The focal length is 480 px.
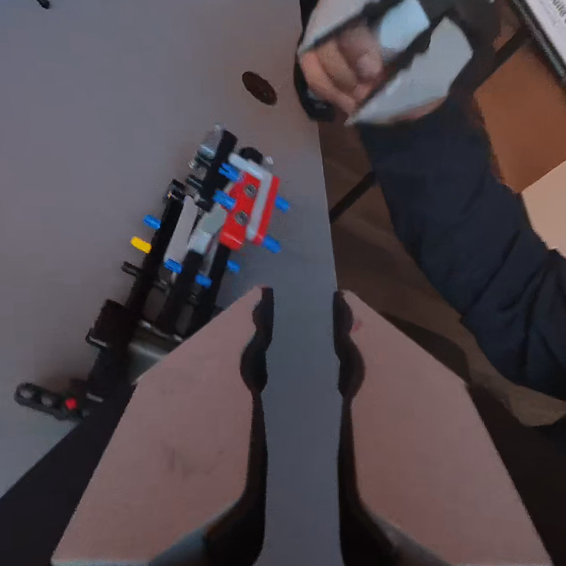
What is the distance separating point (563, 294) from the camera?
17.03 inches

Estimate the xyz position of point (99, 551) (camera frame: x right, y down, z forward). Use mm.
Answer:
(-25, 37, 63)

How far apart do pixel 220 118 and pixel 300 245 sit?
11.6cm

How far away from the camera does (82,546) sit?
6.3 cm

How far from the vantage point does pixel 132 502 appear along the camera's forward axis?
0.228 ft

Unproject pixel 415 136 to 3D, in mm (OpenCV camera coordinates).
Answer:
(105, -112, 388)

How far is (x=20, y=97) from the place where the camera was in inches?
11.23

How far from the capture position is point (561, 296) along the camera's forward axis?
43.6cm

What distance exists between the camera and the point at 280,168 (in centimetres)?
39.7

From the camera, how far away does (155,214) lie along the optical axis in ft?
0.97

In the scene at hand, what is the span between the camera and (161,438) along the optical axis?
0.08 m

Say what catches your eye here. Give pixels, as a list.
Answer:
- lego assembly (204, 242)

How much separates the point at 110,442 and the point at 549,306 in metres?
0.45
